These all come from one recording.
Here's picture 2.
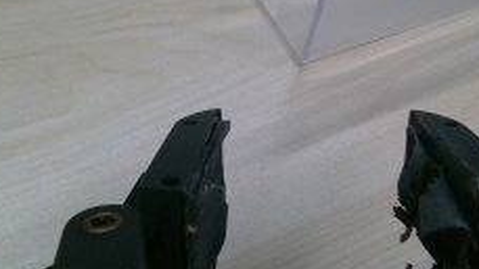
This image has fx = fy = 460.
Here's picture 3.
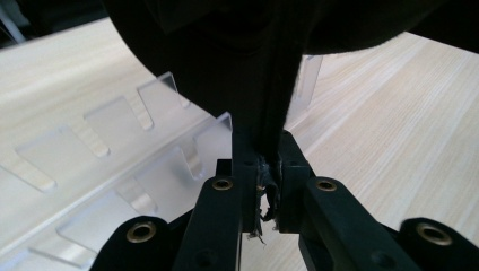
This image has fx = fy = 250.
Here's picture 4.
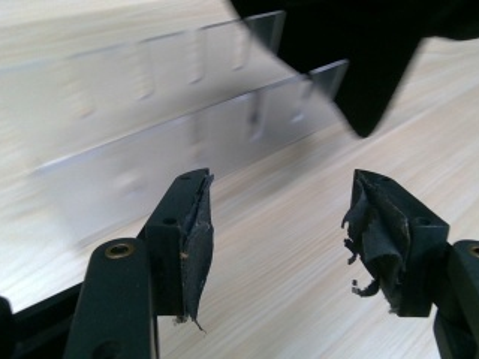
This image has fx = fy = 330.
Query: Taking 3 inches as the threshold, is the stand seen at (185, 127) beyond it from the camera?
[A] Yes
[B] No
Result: A
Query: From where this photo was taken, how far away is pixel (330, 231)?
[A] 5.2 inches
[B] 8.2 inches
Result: B
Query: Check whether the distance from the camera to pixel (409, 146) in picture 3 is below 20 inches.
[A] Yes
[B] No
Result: A
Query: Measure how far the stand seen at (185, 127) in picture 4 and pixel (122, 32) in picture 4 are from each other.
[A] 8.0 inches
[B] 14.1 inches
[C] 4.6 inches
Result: A
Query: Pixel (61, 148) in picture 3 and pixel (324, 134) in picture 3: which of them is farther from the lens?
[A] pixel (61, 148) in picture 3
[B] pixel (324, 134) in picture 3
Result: B
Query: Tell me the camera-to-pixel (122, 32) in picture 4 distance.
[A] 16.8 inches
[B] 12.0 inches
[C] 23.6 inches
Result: B
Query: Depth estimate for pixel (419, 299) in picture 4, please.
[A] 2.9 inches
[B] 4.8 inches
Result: A
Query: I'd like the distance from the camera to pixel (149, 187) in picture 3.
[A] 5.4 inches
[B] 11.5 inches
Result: A
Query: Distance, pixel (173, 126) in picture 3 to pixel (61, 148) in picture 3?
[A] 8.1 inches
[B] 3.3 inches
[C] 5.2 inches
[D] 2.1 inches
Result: B
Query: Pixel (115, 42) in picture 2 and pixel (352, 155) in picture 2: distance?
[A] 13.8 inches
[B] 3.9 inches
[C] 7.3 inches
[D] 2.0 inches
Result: B
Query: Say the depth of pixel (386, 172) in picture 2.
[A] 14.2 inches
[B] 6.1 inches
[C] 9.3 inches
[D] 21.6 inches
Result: B
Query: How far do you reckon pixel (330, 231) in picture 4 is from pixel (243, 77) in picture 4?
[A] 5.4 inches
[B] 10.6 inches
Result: A
